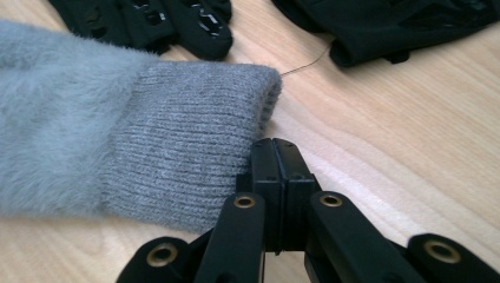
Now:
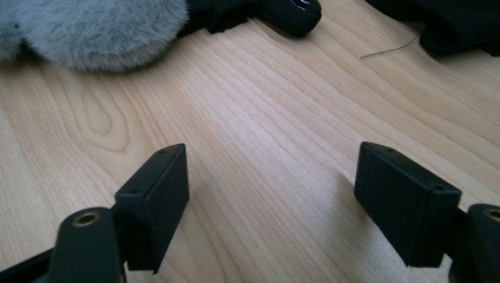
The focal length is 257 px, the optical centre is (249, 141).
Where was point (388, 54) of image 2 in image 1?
[300, 71]
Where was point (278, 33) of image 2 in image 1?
[199, 59]
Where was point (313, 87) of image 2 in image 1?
hidden
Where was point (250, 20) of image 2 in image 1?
[172, 47]
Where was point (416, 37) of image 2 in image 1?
[327, 49]
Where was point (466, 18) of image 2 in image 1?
[360, 36]
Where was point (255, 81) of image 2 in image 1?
hidden
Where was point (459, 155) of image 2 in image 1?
[353, 165]
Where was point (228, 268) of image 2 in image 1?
out of view
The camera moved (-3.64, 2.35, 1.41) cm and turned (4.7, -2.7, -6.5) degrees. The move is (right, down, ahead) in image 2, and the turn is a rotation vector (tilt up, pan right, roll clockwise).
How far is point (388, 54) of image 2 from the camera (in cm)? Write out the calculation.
Same point in image 1: (300, 71)
Lens distortion: small
With the camera's turn undone = (300, 71) rotated by (-4.7, 2.7, 6.5) degrees = (318, 99)
Shift in x = 318 - 388 = -70 px
Pixels from centre = 318 - 249 = 69 px
Depth = (focal length * move right - pixels from centre * move ahead) / shift = (257 * (-3.64) - 69 * 1.41) / (-70) = (-935.48 - 97.29) / (-70) = -1032.77 / (-70) = 14.8 cm
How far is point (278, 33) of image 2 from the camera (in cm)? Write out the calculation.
Same point in image 1: (199, 59)
Lens distortion: small
With the camera's turn undone = (199, 59) rotated by (-4.7, 2.7, 6.5) degrees = (221, 78)
Shift in x = 221 - 278 = -57 px
Pixels from centre = 221 - 249 = -28 px
Depth = (focal length * move right - pixels from centre * move ahead) / shift = (257 * (-3.64) - (-28) * 1.41) / (-57) = (-935.48 - (-39.48)) / (-57) = -896 / (-57) = 15.7 cm
